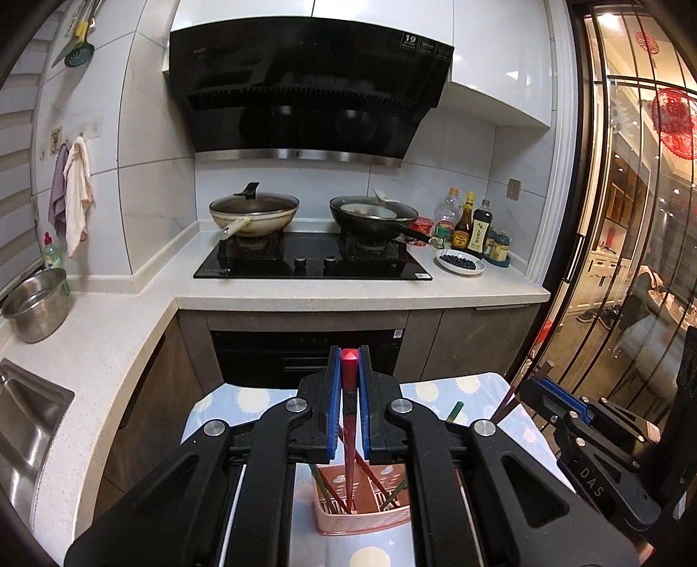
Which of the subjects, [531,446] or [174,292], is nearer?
[531,446]

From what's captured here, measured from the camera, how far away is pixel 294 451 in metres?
0.06

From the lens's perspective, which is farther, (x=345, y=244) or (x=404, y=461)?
(x=345, y=244)

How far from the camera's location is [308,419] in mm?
73

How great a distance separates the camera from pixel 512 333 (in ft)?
3.07

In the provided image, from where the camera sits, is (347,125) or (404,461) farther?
(347,125)

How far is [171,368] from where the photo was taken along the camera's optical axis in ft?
1.91

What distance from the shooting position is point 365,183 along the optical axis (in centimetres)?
114.5

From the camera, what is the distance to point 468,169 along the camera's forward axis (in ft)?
3.88

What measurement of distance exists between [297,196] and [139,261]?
28.34 inches

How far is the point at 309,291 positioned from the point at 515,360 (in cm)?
102.6

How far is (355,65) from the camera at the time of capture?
0.60m

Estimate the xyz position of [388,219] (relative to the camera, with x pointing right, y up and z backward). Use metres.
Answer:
(0.124, 0.199, -0.821)

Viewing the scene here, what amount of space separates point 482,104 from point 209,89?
3.221 ft

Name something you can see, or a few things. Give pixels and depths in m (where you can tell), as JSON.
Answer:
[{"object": "sink", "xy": [26, 418]}, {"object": "pink perforated utensil basket", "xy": [361, 521]}, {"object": "red chopstick", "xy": [348, 431]}, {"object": "kitchen counter", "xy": [304, 292], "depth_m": 0.707}, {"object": "glass door", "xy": [631, 261]}]

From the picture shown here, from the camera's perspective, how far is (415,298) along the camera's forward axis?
745 mm

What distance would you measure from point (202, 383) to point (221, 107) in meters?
0.99

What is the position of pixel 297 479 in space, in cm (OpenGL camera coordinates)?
(-7.8, -29.6, -31.8)
